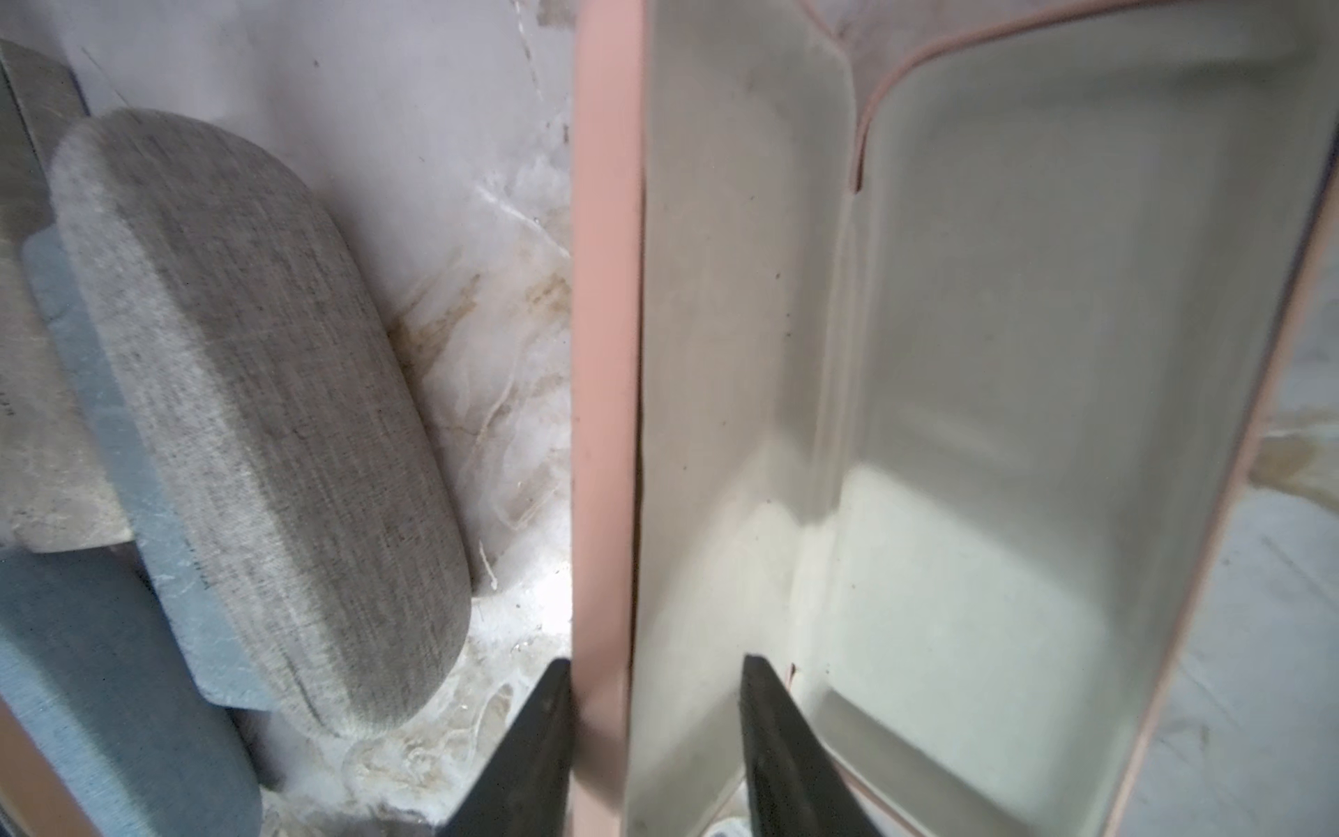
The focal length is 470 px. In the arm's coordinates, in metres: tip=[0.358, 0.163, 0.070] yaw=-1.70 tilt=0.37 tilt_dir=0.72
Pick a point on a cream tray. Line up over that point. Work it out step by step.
Cream tray: pixel (1050, 363)
Spot straight below the gripper: (663, 685)
Error right in the image ~ 0.076 m
Error up in the image ~ 0.058 m
Image right, in the arm's axes = (cos(yaw), sin(yaw)) = (cos(-1.70), sin(-1.70)) = (-0.129, -0.992)
Image up, in the arm's axes = (-sin(yaw), cos(yaw)) = (0.992, -0.129)
Move = error right * image right + error up * image up = 0.076 * (-0.129, -0.992) + 0.058 * (0.992, -0.129) = (0.048, -0.083) m
New position = tip + move = (0.358, 0.163) + (0.048, -0.083) = (0.406, 0.080) m
Distance to move = sqrt(0.048**2 + (-0.083)**2) = 0.096 m
Lined up before moving (within 0.02 m)? 0.096 >= 0.02, so no
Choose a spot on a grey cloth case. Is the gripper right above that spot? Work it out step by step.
Grey cloth case: pixel (253, 405)
Spot straight below the gripper: (663, 685)
Error right in the image ~ -0.096 m
Error up in the image ~ 0.048 m
Image right, in the arm's axes = (cos(yaw), sin(yaw)) = (cos(-1.70), sin(-1.70)) = (-0.129, -0.992)
Image up, in the arm's axes = (-sin(yaw), cos(yaw)) = (0.992, -0.129)
Move = error right * image right + error up * image up = -0.096 * (-0.129, -0.992) + 0.048 * (0.992, -0.129) = (0.060, 0.089) m
New position = tip + move = (0.358, 0.163) + (0.060, 0.089) = (0.418, 0.252) m
Distance to move = sqrt(0.060**2 + 0.089**2) = 0.107 m
Lined up (within 0.02 m)? 0.107 >= 0.02, so no
